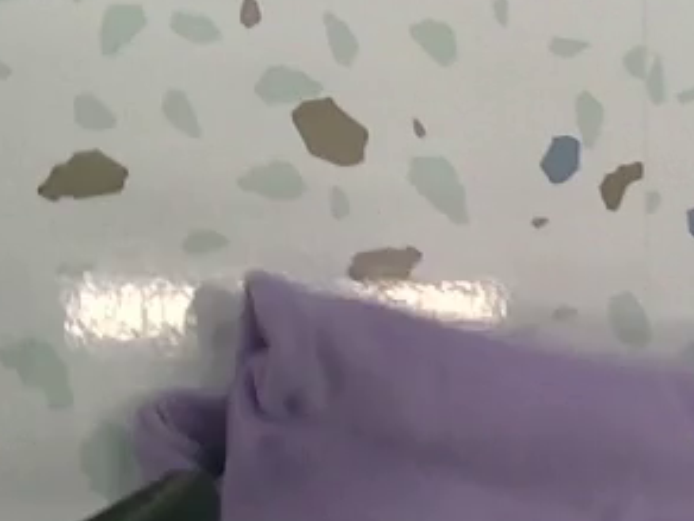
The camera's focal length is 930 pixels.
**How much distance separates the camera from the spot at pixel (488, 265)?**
About 26.3 cm from the camera.

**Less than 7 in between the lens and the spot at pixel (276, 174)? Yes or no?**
no

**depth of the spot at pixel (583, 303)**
I'd estimate 27.3 cm.

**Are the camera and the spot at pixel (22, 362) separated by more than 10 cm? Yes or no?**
yes

